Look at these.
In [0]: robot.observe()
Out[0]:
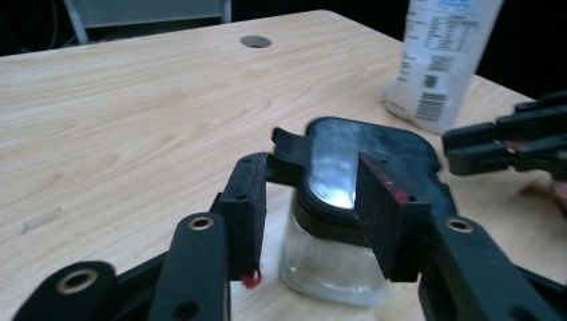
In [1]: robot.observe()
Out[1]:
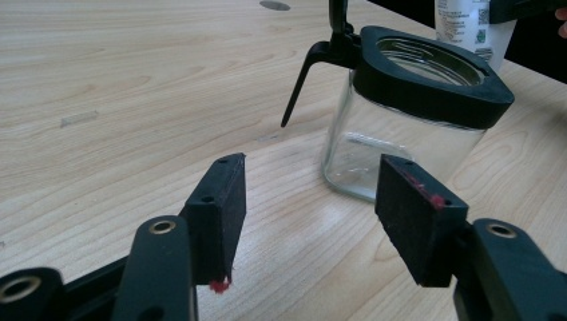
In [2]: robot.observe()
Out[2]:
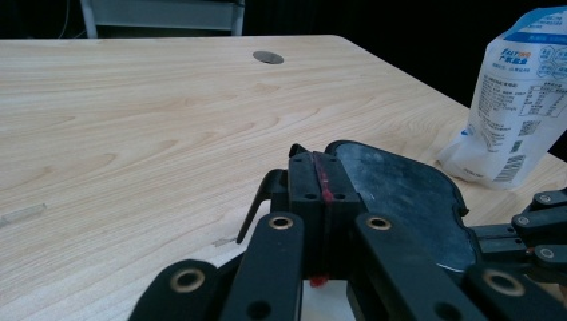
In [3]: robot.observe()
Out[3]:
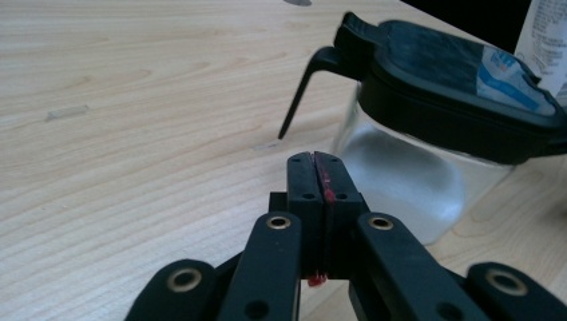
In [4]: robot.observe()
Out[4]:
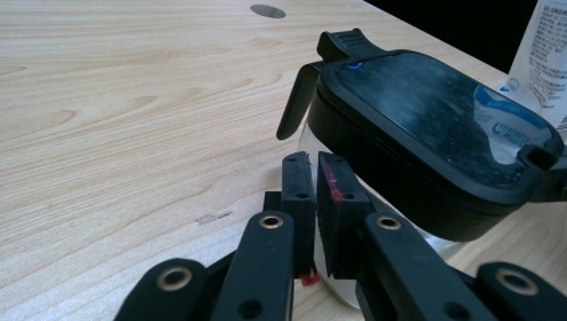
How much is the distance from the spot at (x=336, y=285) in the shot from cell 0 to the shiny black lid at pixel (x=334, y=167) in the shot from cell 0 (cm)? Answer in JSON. {"estimate_cm": 7.5}
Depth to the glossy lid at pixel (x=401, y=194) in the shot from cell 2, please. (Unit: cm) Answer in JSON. {"estimate_cm": 12.3}
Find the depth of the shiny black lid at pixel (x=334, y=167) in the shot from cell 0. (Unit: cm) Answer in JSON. {"estimate_cm": 14.7}
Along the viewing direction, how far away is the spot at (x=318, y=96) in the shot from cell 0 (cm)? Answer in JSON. {"estimate_cm": 35.6}
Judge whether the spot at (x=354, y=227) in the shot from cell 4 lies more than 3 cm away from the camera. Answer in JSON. {"estimate": true}
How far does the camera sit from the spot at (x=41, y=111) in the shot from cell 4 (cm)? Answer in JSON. {"estimate_cm": 17.9}
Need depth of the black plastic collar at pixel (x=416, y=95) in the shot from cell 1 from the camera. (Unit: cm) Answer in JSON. {"estimate_cm": 12.8}
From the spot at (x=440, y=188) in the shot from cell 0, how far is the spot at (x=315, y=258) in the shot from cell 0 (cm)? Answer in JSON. {"estimate_cm": 7.4}
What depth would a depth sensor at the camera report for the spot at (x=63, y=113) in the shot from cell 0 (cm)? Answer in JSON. {"estimate_cm": 28.0}
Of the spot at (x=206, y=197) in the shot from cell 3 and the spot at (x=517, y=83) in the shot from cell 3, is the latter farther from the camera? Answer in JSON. {"estimate": false}
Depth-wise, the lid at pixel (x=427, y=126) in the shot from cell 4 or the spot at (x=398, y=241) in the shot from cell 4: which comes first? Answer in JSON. {"estimate": "spot at (x=398, y=241) in the shot from cell 4"}
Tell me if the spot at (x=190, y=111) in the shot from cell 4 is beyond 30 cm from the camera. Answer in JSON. {"estimate": false}
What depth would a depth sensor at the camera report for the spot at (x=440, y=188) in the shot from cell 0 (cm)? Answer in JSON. {"estimate_cm": 13.7}
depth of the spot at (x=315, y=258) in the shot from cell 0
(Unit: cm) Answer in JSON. {"estimate_cm": 15.9}
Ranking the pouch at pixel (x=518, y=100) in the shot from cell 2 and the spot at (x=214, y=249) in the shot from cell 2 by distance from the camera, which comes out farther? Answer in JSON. {"estimate": "pouch at pixel (x=518, y=100) in the shot from cell 2"}
